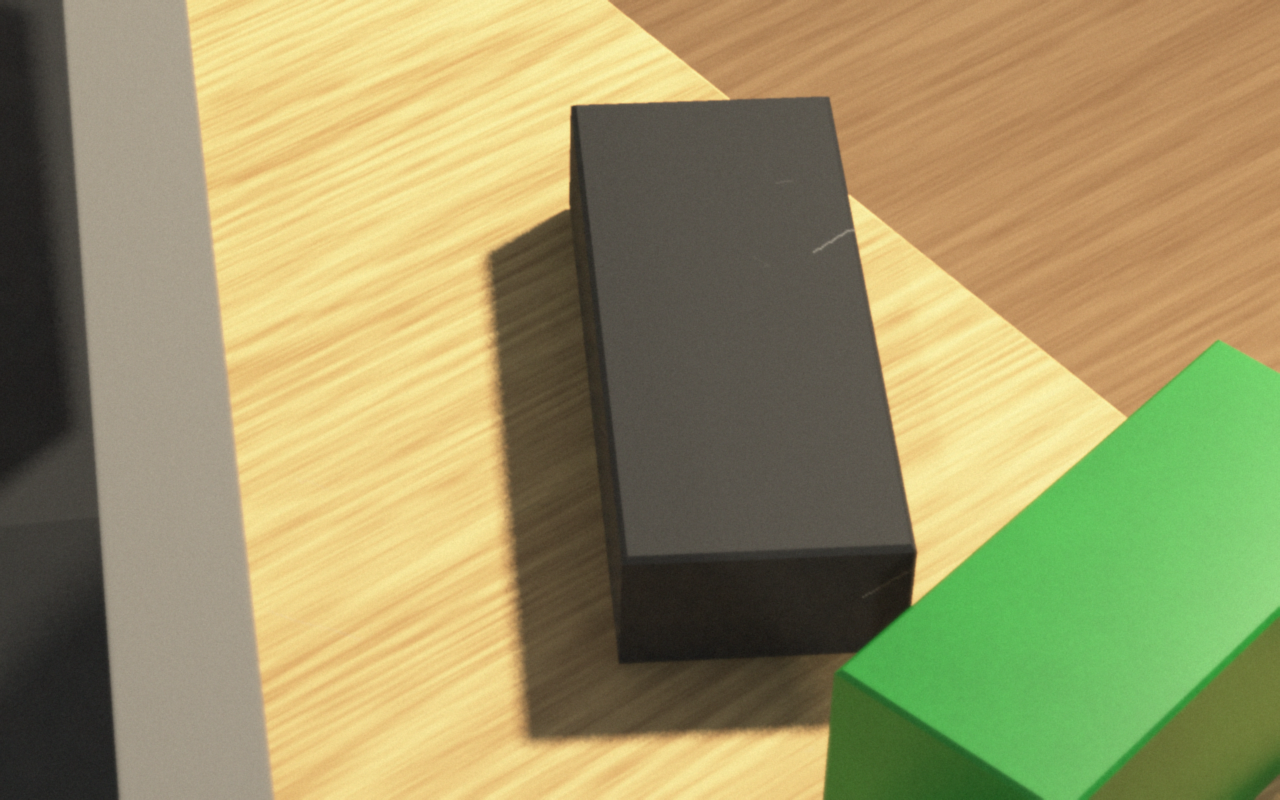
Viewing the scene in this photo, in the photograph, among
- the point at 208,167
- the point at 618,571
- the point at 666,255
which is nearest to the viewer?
the point at 618,571

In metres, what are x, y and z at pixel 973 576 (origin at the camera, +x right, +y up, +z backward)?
(0.040, -0.021, -0.446)

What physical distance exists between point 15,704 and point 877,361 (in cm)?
12.4

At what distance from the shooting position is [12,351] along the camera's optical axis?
476mm

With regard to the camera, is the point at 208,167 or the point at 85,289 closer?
the point at 85,289

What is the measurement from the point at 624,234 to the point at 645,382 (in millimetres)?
30

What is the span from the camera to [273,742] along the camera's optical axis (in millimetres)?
475

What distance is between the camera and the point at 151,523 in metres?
0.335

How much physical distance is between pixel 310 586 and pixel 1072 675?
0.370 ft

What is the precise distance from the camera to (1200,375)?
473mm

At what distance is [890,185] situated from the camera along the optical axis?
6.134 feet

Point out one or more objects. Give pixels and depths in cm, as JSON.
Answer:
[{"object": "box", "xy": [734, 383], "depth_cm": 49.6}]

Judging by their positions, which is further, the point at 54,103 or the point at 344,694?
the point at 344,694

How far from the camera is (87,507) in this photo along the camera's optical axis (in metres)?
0.498

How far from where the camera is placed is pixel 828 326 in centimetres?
50.5

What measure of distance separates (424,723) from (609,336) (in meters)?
0.061

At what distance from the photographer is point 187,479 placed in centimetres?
33.9

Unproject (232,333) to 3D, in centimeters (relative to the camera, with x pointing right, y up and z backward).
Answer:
(-5.9, 1.0, -53.1)
